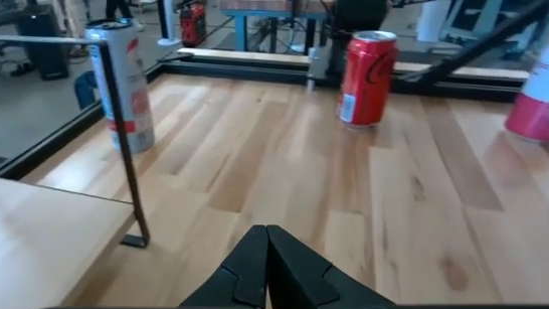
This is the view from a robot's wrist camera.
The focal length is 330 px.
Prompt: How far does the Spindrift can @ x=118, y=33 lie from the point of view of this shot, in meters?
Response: 0.352 meters

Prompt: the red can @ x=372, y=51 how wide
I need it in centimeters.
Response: 6.0 centimeters

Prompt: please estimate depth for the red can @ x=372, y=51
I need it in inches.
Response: 16.2 inches

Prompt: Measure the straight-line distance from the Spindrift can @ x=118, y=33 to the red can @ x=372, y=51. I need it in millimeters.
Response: 307 millimeters

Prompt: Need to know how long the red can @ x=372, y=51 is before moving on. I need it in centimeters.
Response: 12.4 centimeters

